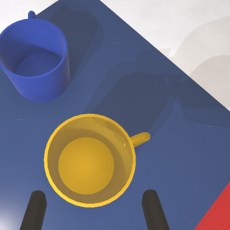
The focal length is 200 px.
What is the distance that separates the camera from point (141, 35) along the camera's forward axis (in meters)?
0.38

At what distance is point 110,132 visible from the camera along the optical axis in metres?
0.23

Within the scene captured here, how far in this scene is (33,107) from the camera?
300 millimetres

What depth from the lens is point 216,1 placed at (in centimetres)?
43.3

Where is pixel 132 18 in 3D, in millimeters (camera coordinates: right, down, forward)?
(32, -183, 386)

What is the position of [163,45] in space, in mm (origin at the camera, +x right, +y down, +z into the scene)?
(87, -128, 378)

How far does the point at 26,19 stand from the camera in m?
0.26

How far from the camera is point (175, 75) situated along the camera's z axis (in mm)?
361

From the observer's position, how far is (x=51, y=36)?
0.932 feet

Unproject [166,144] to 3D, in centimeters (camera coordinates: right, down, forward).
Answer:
(8.0, 4.5, 32.0)

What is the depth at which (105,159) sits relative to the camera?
29.2 cm

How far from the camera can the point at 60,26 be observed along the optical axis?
354 mm
